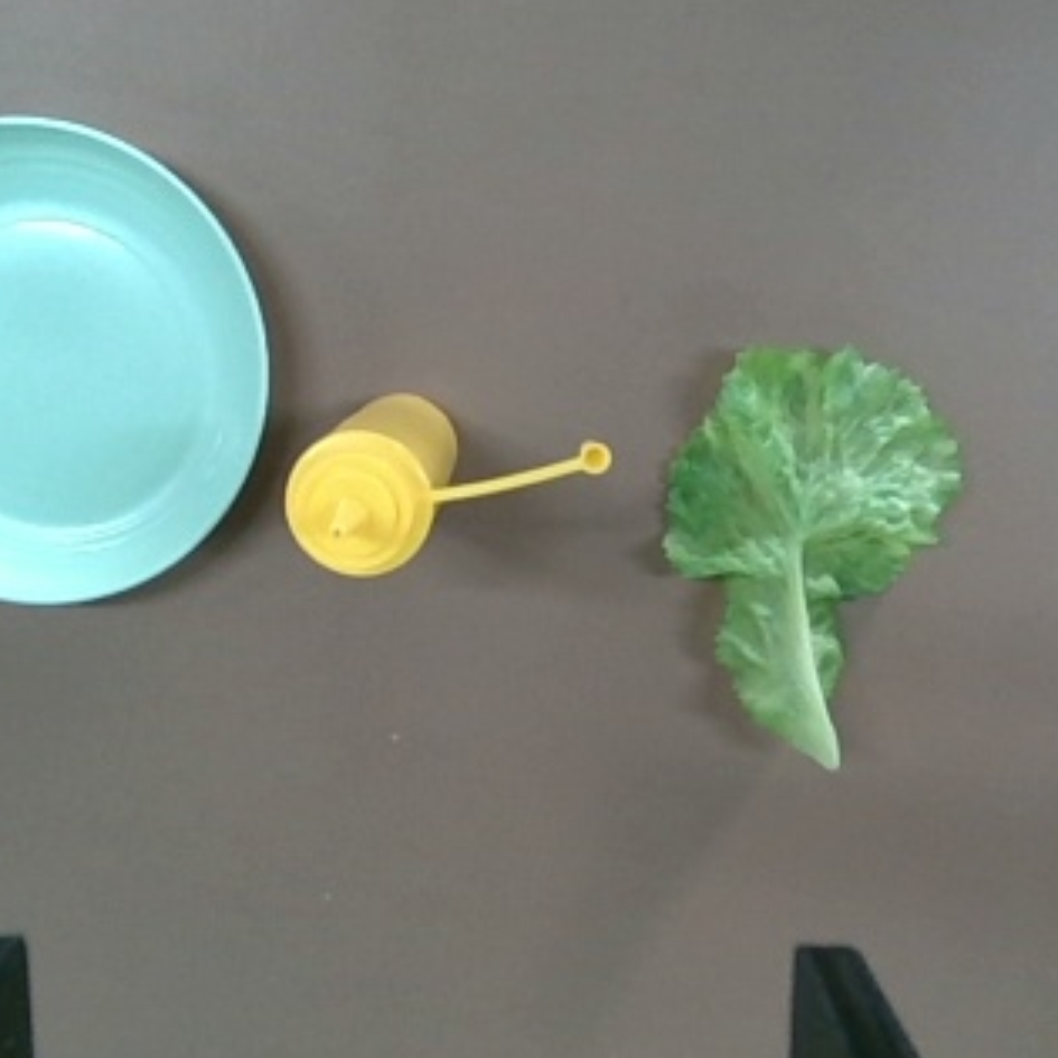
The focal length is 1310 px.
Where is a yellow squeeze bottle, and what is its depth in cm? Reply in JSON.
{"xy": [371, 481], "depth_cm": 41.0}
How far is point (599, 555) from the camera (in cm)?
56.5
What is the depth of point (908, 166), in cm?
53.3
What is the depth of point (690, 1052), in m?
0.604
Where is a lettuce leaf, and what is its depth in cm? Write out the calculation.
Pixel: (817, 478)
Edge pixels: (729, 673), (869, 361)
Size in pixels = sqrt((869 - 729)^2 + (673 - 361)^2) = 342 px
Real size ≈ 14.3 cm
Depth = focal length * real size / size in pixels = 1310 * 14.3 / 342 = 54.8 cm
